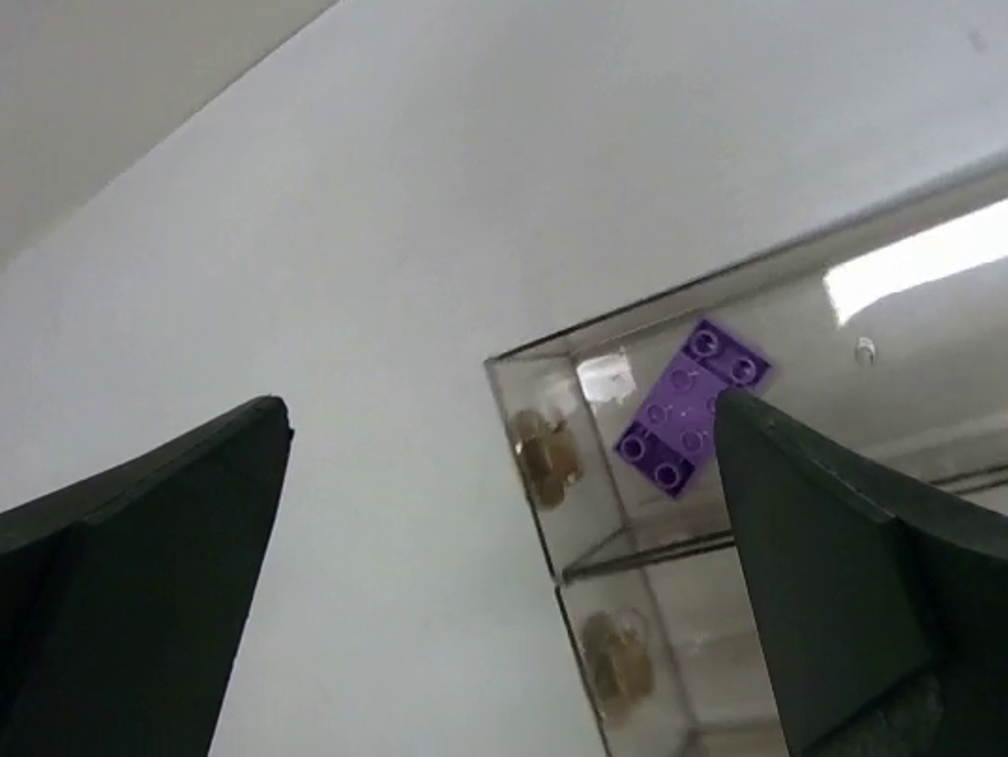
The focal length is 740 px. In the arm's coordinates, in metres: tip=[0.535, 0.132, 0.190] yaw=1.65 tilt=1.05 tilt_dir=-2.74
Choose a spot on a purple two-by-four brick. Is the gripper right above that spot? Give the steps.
Purple two-by-four brick: at (666, 443)
Going straight down, the gripper lands at: (701, 393)
Error right in the image: about -0.013 m
Error up in the image: about -0.018 m
Image right, in the arm's axes = (cos(yaw), sin(yaw)) = (cos(1.65), sin(1.65)) = (-0.079, 0.997)
Image up, in the arm's axes = (-sin(yaw), cos(yaw)) = (-0.997, -0.079)
Move = error right * image right + error up * image up = -0.013 * (-0.079, 0.997) + (-0.018) * (-0.997, -0.079) = (0.019, -0.012) m
New position = tip + move = (0.535, 0.132) + (0.019, -0.012) = (0.554, 0.120) m
Length of the move = sqrt(0.019^2 + (-0.012)^2) = 0.022 m
Lined up (within 0.02 m)? 0.022 >= 0.02, so no
